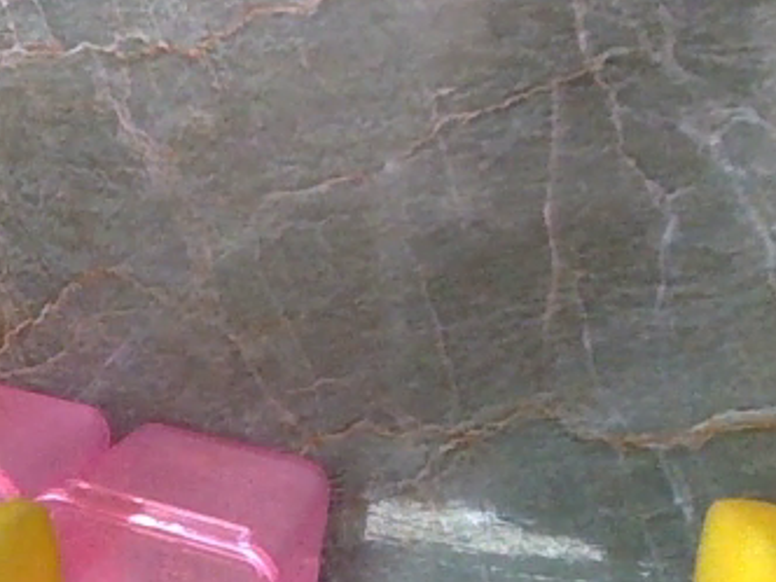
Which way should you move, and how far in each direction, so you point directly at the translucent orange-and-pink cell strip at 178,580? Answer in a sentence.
The offset is 2.0 cm left and 0.3 cm down.

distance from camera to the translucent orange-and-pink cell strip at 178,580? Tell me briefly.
9.3 cm from the camera.

